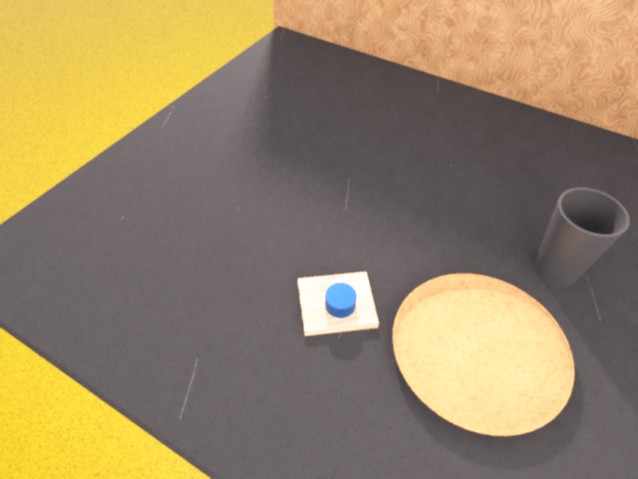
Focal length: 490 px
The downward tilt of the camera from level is 50°.
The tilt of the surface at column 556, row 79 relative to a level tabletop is 90°.
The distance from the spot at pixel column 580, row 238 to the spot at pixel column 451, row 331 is 164 millimetres.
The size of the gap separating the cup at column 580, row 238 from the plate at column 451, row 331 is 42 millimetres.
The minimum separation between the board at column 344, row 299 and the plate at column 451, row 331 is 17 millimetres.
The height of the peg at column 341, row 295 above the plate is 19 millimetres.
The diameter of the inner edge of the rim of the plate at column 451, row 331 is 181 millimetres.
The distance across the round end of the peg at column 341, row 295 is 35 millimetres.
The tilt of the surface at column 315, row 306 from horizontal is 0°.
